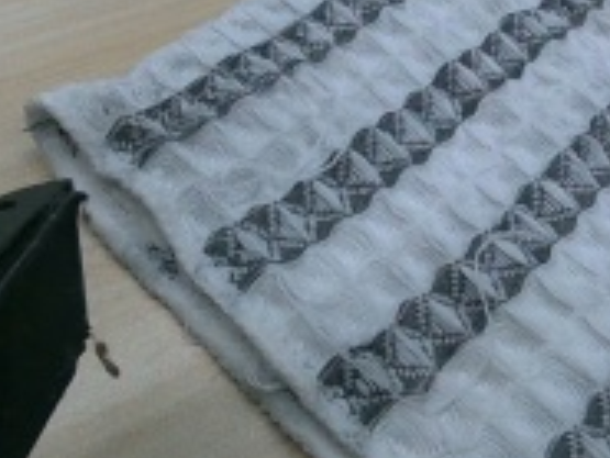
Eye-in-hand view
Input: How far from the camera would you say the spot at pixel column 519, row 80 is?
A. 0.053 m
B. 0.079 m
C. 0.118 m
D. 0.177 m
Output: D. 0.177 m
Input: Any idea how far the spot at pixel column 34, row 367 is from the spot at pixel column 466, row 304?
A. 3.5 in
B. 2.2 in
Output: A. 3.5 in
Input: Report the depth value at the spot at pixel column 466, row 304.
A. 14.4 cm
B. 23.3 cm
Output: A. 14.4 cm
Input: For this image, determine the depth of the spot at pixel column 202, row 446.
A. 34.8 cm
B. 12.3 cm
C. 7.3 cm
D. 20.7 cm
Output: B. 12.3 cm
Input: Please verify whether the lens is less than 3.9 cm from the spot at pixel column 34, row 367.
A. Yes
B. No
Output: B. No
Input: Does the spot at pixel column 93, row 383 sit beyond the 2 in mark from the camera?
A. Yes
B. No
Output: A. Yes
